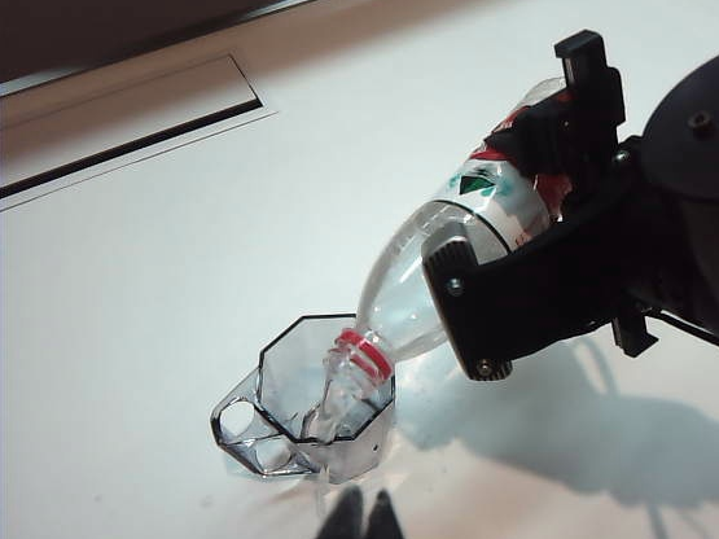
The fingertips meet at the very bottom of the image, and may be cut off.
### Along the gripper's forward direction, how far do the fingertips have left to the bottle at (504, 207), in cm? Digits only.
18.9

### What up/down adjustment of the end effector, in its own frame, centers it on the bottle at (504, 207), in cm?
down by 2.4

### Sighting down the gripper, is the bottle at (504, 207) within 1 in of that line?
no

